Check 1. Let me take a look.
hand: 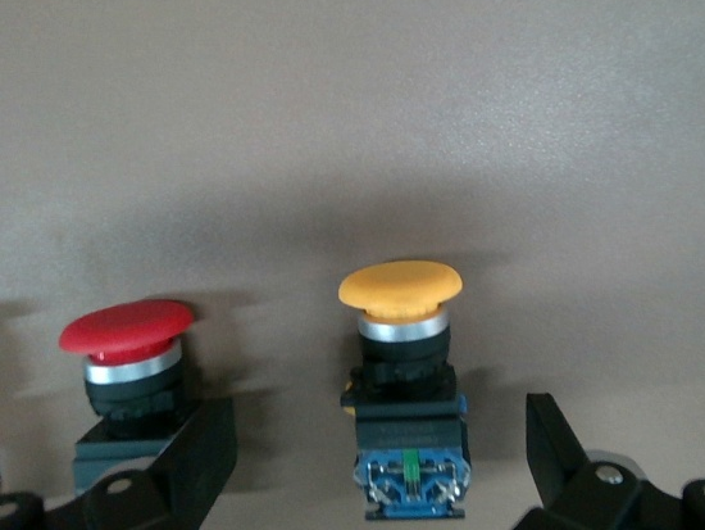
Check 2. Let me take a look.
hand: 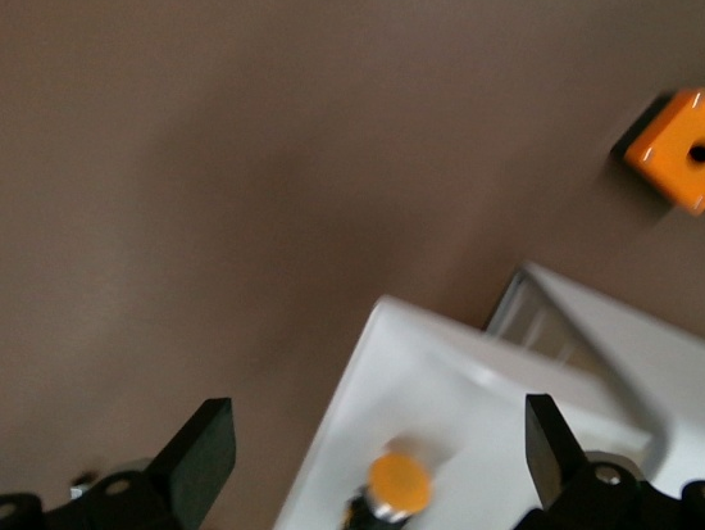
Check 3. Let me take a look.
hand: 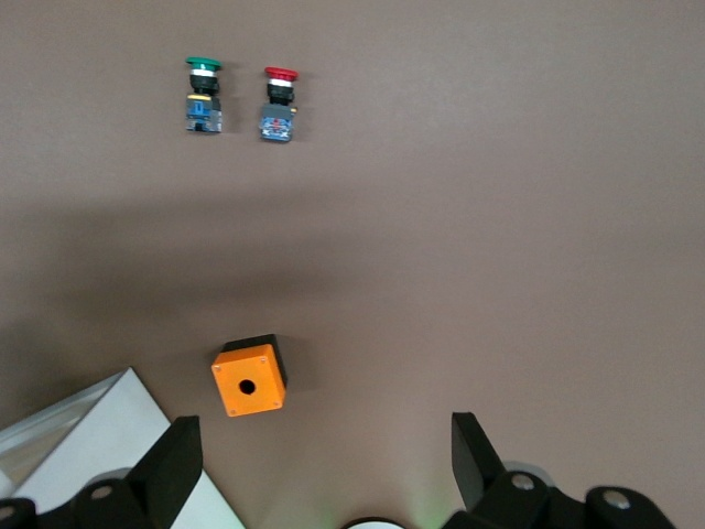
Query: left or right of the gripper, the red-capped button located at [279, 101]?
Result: left
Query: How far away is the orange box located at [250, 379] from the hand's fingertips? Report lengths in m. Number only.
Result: 0.402
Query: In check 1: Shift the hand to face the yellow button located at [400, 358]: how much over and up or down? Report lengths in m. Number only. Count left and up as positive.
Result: -0.007, +0.017
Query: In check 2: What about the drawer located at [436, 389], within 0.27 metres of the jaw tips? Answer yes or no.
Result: yes
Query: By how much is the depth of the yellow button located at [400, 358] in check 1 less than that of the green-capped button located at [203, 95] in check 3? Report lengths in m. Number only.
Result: 0.309
